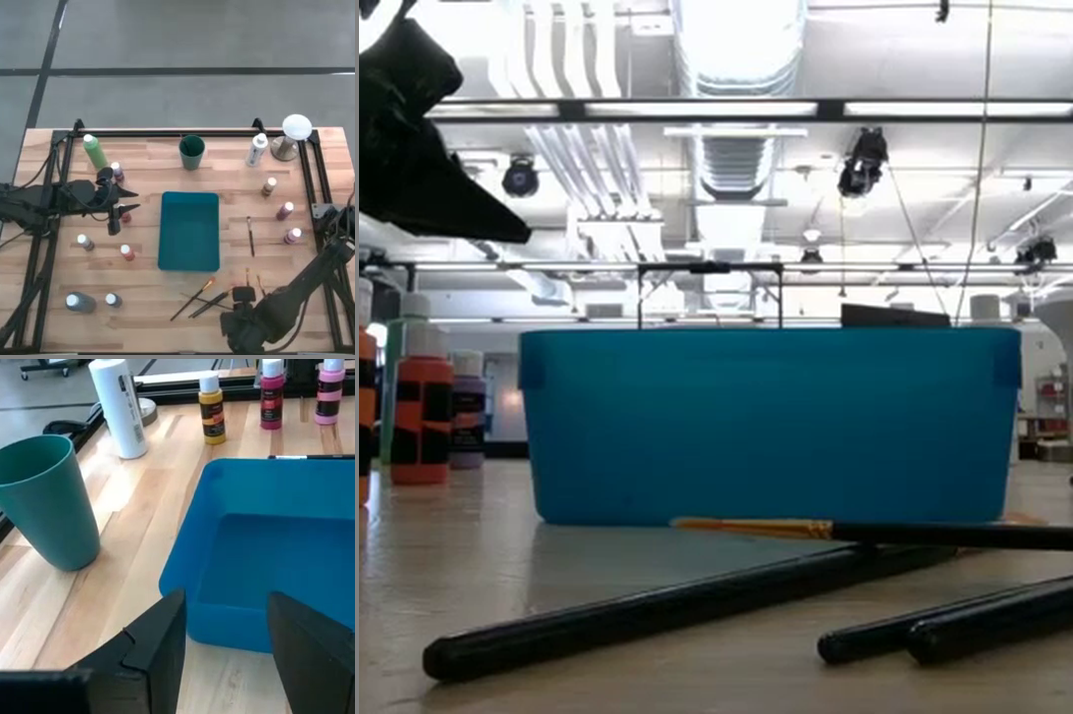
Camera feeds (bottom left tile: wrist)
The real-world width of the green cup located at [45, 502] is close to 76 millimetres.
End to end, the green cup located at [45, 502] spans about 134 millimetres.
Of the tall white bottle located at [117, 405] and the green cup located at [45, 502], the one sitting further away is the tall white bottle.
